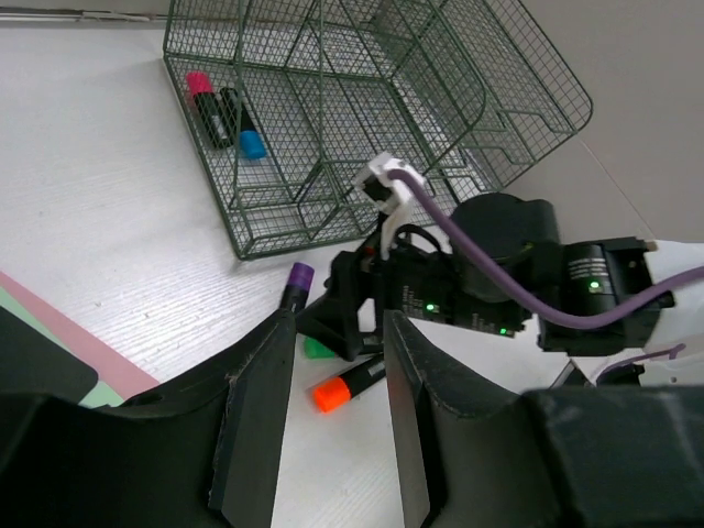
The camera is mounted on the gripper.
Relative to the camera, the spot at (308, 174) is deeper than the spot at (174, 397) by 19.1 inches.
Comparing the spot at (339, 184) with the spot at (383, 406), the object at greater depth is the spot at (339, 184).
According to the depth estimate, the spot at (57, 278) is 14.6 inches from the camera.
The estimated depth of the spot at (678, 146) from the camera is 24.5 inches.
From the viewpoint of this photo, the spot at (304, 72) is 26.3 inches away.
